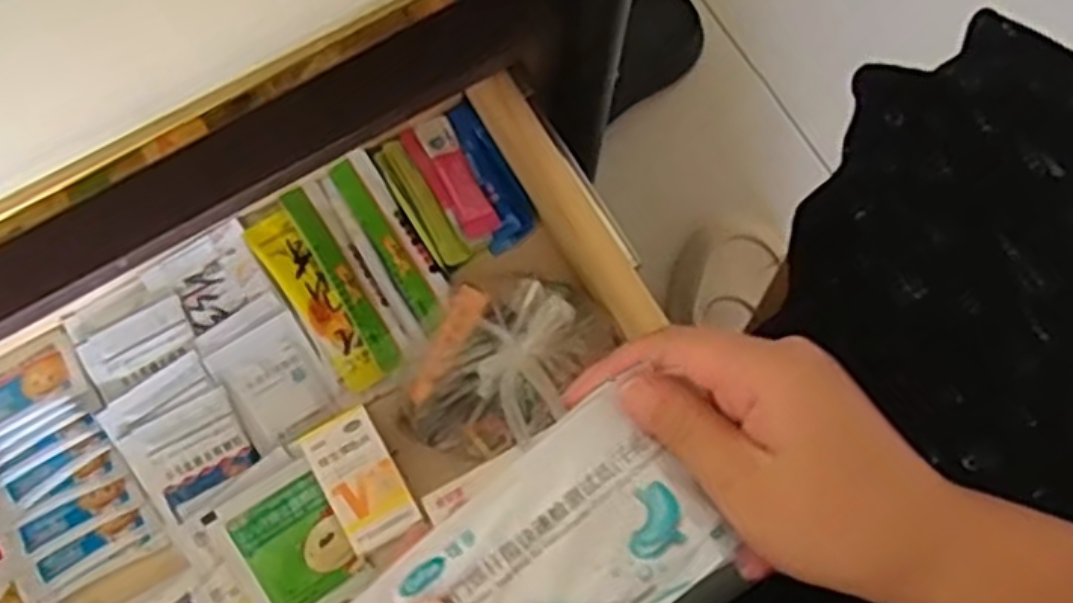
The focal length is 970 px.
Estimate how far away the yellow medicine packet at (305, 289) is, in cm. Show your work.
Edge pixels: (259, 216), (370, 388)
Actual size ≈ 10.9 cm
Size in the image = √((370 - 259)² + (388 - 216)²) = 205 px
Depth = focal length × actual size / size in the image = 970 × 10.9 / 205 = 51.6 cm
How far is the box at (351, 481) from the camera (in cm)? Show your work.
Edge pixels: (327, 420), (392, 541)
Actual size ≈ 6.8 cm
Size in the image = √((392 - 327)² + (541 - 420)²) = 137 px
Depth = focal length × actual size / size in the image = 970 × 6.8 / 137 = 48.1 cm
